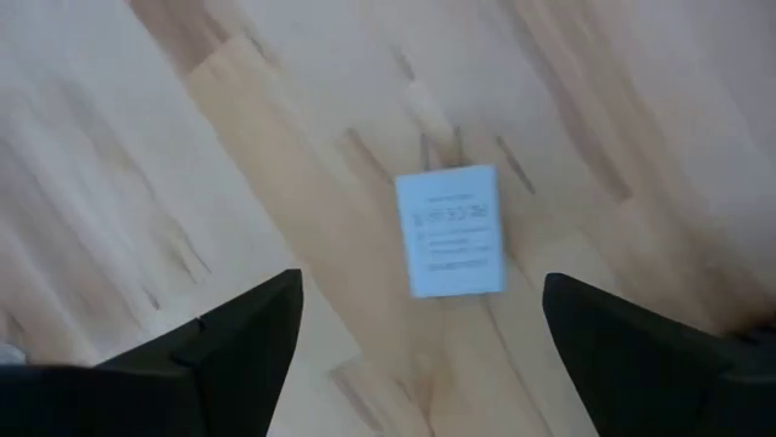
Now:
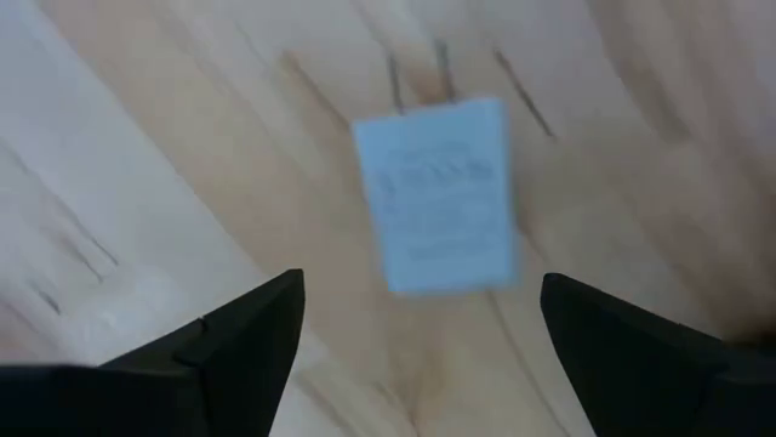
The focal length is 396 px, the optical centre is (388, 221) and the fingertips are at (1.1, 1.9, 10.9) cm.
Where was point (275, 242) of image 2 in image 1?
[329, 259]
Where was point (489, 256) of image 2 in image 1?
[486, 272]
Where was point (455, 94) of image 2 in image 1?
[465, 161]
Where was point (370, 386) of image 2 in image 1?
[393, 383]
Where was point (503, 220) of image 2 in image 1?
[496, 247]
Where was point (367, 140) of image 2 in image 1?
[404, 188]
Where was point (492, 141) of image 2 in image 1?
[489, 193]
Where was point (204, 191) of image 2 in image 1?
[281, 220]
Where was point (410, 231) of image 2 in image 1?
[431, 252]
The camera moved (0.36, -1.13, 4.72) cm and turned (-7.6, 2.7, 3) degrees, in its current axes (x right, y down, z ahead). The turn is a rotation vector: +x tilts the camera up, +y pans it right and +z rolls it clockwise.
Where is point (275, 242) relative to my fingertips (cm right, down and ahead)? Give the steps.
Match in image 1: (329, 259)
Lens distortion: small
Without the rotation = (329, 259) rotated by (7.6, -2.7, -3) degrees = (311, 210)
Disparity in x = 311 - 275 = 36 px
Pixels from centre = 311 - 388 = -77 px
Depth = (focal length × move right - pixels from centre × move ahead) / disparity = (396 × 0.36 - (-77) × 4.72) / 36 = (142.56 - (-363.44)) / 36 = 506 / 36 = 14.1 cm
Right of the camera = (x - centre x) × depth / focal length = (275 - 388) × 14.1 / 396 = -4.0 cm
Down from the camera = (y - centre y) × depth / focal length = (242 - 221) × 14.1 / 396 = 0.7 cm
From the fingertips = (right, down, depth) - fingertips = (-4.0, 0.7, 14.1) - (1.1, 1.9, 10.9) = (-5.1, -1.2, 3.2) cm
Is that point where the fingertips would close? no
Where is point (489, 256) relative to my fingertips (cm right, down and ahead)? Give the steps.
Match in image 1: (486, 272)
Lens distortion: small
Without the rotation = (486, 272) rotated by (7.6, -2.7, -3) degrees = (467, 214)
Disparity in y = 214 - 256 = -42 px
Pixels from centre = 214 - 221 = -7 px
Depth = (focal length × move down - pixels from centre × move ahead) / disparity = (396 × (-1.13) - (-7) × 4.72) / (-42) = (-447.48 - (-33.04)) / (-42) = -414.44 / (-42) = 9.9 cm
Right of the camera = (x - centre x) × depth / focal length = (489 - 388) × 9.9 / 396 = 2.5 cm
Down from the camera = (y - centre y) × depth / focal length = (256 - 221) × 9.9 / 396 = 0.9 cm
From the fingertips = (right, down, depth) - fingertips = (2.5, 0.9, 9.9) - (1.1, 1.9, 10.9) = (1.4, -1.0, -1.0) cm
Is that point where the fingertips would close? maybe
